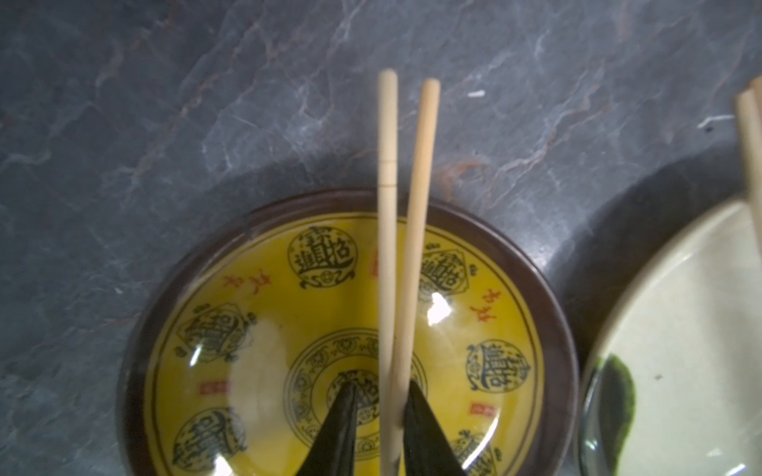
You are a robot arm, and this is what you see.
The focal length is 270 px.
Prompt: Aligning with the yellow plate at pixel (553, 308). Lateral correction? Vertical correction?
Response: Right: 5.6 centimetres, up: 3.1 centimetres

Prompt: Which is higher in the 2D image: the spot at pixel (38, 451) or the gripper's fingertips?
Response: The gripper's fingertips

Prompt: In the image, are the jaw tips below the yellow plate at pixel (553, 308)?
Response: Yes

